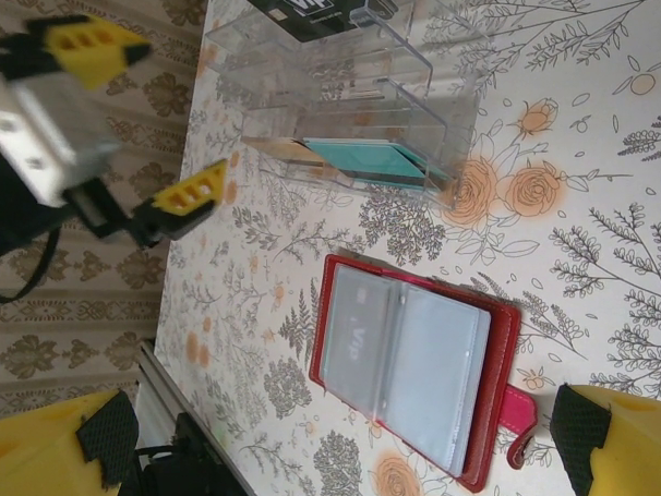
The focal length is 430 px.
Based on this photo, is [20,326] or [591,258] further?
[20,326]

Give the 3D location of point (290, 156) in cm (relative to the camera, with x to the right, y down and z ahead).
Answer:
(-3.4, -7.8, 36.2)

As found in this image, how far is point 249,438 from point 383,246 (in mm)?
256

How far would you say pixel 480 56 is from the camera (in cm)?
25.1

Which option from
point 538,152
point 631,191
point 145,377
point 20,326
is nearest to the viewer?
point 631,191

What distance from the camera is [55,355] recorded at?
0.651 m

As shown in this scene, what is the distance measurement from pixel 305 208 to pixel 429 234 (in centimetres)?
14.0

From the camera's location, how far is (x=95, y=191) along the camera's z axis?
0.855 feet

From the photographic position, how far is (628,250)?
0.602ft

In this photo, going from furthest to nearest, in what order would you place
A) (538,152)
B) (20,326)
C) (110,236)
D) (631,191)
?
(20,326) → (110,236) → (538,152) → (631,191)

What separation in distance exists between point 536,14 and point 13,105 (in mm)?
259

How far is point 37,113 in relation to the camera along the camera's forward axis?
187mm

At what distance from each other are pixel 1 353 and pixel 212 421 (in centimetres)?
35.2

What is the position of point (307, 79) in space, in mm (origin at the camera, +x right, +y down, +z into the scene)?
(-22, -157, 395)

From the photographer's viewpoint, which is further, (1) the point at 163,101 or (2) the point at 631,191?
(1) the point at 163,101

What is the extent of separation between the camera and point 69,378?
0.669 meters

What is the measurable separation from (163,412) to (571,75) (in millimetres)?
637

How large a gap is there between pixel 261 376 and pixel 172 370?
24.8cm

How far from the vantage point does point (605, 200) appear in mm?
192

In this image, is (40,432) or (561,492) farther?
(561,492)

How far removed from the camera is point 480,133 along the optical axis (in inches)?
9.72

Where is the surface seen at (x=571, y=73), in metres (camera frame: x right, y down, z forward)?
(0.121, -0.088, 0.208)

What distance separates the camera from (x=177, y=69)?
2.202 feet
